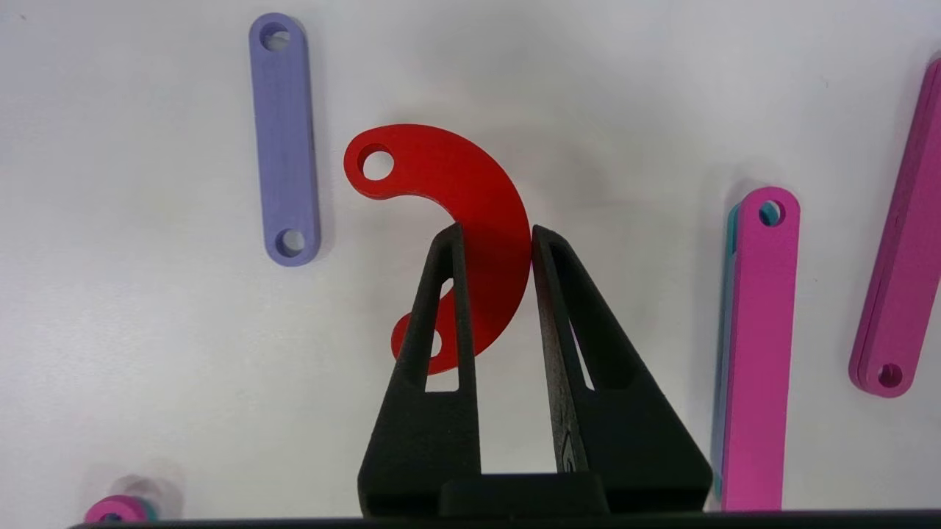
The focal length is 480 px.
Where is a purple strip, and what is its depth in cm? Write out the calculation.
Pixel: (282, 139)
Endpoints: (256, 141), (314, 137)
Size in the image = √((314 − 256)² + (141 − 137)²) = 58 px
Real size ≈ 2.0 cm
Depth = focal length × real size / size in the image = 480 × 2.0 / 58 = 16.6 cm
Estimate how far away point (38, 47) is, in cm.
17.1
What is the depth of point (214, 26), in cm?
17.1
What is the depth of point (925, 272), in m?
0.17
